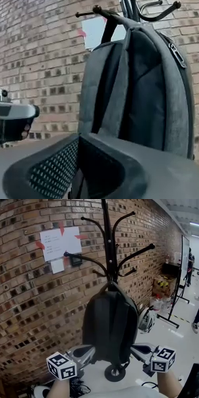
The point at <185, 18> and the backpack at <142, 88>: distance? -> ~0.855 m
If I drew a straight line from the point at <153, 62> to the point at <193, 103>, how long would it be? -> ~0.078 m
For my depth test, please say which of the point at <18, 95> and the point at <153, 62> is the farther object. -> The point at <18, 95>
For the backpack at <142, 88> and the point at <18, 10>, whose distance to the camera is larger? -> The point at <18, 10>
